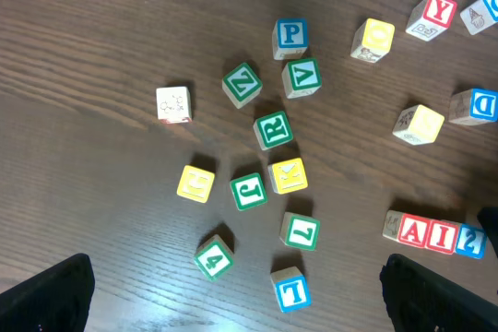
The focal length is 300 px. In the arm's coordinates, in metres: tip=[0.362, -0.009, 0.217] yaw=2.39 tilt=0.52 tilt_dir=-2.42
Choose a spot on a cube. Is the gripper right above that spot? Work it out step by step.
Cube: at (290, 282)
Where the gripper would land: (221, 210)
Error right in the picture ~ 0.066 m
Error up in the picture ~ -0.067 m
Picture right, in the arm's axes = (cos(yaw), sin(yaw)) = (cos(2.39), sin(2.39)) = (-0.731, 0.683)
Picture up, in the arm's axes = (-sin(yaw), cos(yaw)) = (-0.683, -0.731)
Move = error right * picture right + error up * picture up = 0.066 * (-0.731, 0.683) + (-0.067) * (-0.683, -0.731) = (-0.002, 0.094) m
Goal = tip + move = (0.362, -0.009) + (-0.002, 0.094) = (0.360, 0.085) m
Distance to move = sqrt((-0.002)**2 + 0.094**2) = 0.094 m
Lined up (within 0.02 m)? 0.094 >= 0.02, so no
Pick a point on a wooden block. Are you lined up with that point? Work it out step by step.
Wooden block: at (213, 256)
Where the gripper would land: (221, 210)
Error right in the picture ~ -0.008 m
Error up in the picture ~ -0.041 m
Picture right, in the arm's axes = (cos(yaw), sin(yaw)) = (cos(2.39), sin(2.39)) = (-0.731, 0.683)
Picture up, in the arm's axes = (-sin(yaw), cos(yaw)) = (-0.683, -0.731)
Move = error right * picture right + error up * picture up = -0.008 * (-0.731, 0.683) + (-0.041) * (-0.683, -0.731) = (0.034, 0.025) m
Goal = tip + move = (0.362, -0.009) + (0.034, 0.025) = (0.396, 0.016) m
Distance to move = sqrt(0.034**2 + 0.025**2) = 0.042 m
Lined up (within 0.02 m)? 0.042 >= 0.02, so no
